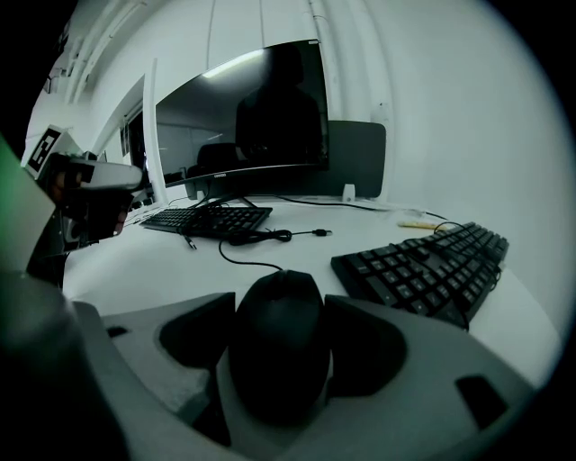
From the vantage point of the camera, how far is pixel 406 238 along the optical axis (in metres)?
0.21

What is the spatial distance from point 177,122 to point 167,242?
42.6 cm

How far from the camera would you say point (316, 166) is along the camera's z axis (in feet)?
1.01

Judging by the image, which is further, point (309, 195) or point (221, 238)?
point (309, 195)

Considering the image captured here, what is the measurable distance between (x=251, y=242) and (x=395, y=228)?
0.964 ft

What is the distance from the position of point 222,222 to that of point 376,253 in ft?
0.84

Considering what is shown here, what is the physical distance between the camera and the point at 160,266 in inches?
6.73

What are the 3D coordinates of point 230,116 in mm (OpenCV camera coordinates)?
(-145, -312, 294)

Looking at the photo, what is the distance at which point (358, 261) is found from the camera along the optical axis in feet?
0.43

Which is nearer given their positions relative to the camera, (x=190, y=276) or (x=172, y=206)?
(x=190, y=276)

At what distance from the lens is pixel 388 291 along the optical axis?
9.3 centimetres

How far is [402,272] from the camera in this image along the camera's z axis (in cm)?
10.4

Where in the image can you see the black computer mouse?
(276, 341)

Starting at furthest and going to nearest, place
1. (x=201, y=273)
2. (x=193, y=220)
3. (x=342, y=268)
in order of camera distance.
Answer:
(x=193, y=220) → (x=201, y=273) → (x=342, y=268)

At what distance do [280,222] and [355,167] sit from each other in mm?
311

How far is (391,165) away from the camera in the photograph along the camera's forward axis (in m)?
0.37

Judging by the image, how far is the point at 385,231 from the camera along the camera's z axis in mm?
236

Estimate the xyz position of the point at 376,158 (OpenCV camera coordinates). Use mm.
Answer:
(291, -229, 351)
